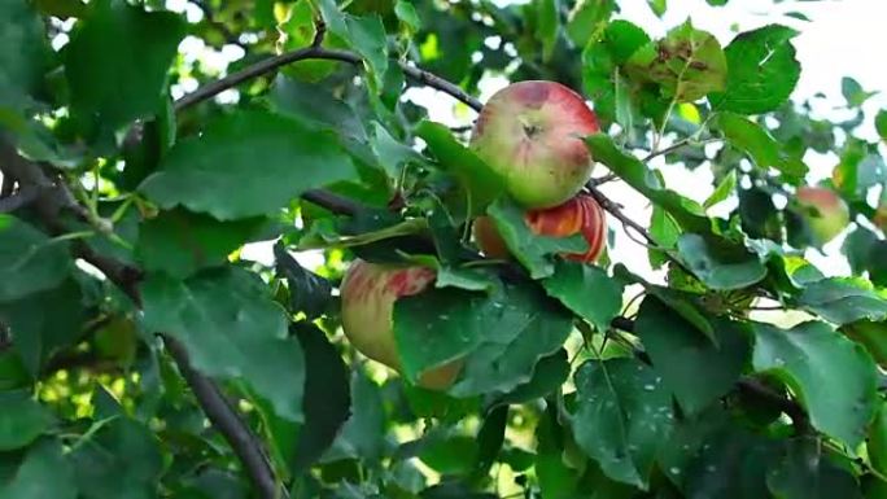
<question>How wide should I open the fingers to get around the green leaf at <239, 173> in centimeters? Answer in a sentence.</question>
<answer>I'd estimate 4.7 cm.</answer>
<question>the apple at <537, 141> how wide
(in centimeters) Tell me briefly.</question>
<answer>Close to 6.9 cm.</answer>
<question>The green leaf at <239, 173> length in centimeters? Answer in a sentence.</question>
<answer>That's around 9.2 cm.</answer>
